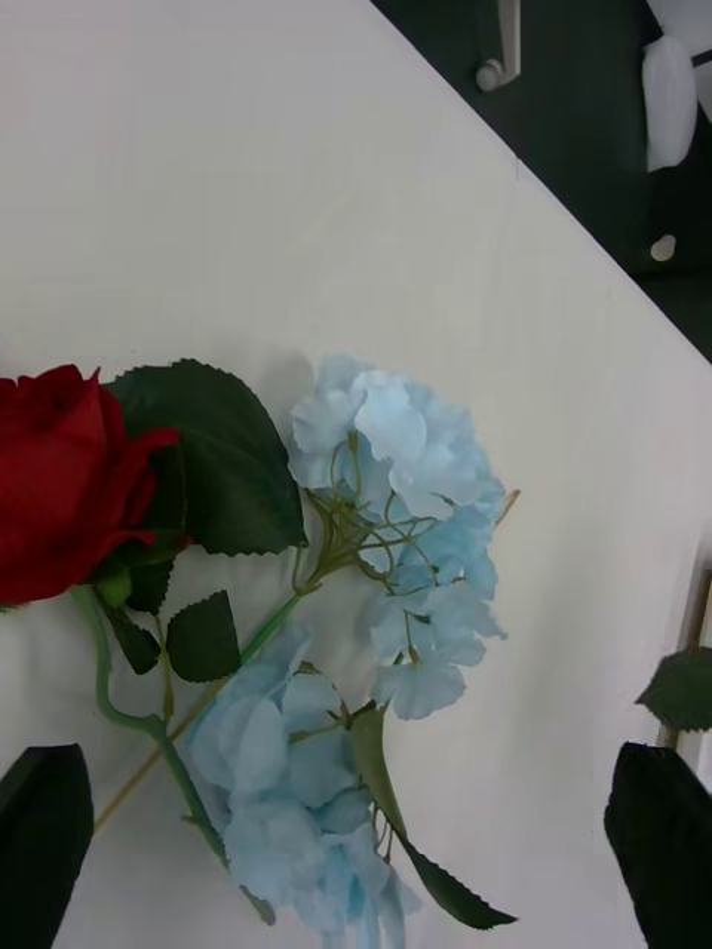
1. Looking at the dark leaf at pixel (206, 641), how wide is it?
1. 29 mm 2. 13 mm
1.
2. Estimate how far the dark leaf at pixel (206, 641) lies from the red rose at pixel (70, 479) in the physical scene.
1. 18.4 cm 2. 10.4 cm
2.
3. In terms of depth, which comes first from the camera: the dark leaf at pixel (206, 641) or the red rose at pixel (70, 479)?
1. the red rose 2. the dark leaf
1.
